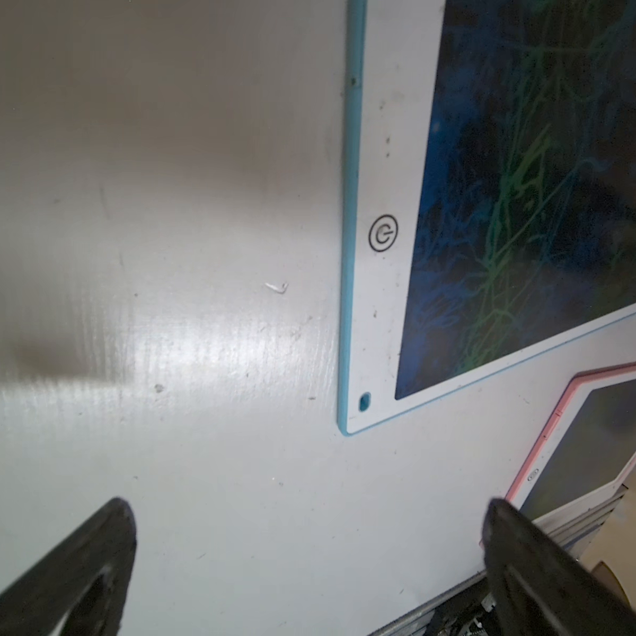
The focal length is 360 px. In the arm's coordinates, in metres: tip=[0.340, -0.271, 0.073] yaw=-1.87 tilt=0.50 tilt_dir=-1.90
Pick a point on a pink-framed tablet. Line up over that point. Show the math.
Pink-framed tablet: at (616, 405)
Spot straight below the gripper: (239, 391)
Error right in the picture ≈ 0.363 m
Error up in the picture ≈ -0.145 m
Picture right, in the arm's axes = (cos(yaw), sin(yaw)) = (cos(-1.87), sin(-1.87)) = (-0.295, -0.956)
Picture up, in the arm's axes = (-sin(yaw), cos(yaw)) = (0.956, -0.295)
Move = error right × picture right + error up × picture up = 0.363 × (-0.295, -0.956) + (-0.145) × (0.956, -0.295) = (-0.246, -0.304) m
Goal = tip + move = (0.340, -0.271) + (-0.246, -0.304) = (0.094, -0.575) m
Length of the move = √((-0.246)² + (-0.304)²) = 0.391 m
Already lined up (within 0.02 m)? 0.391 ≥ 0.02, so no
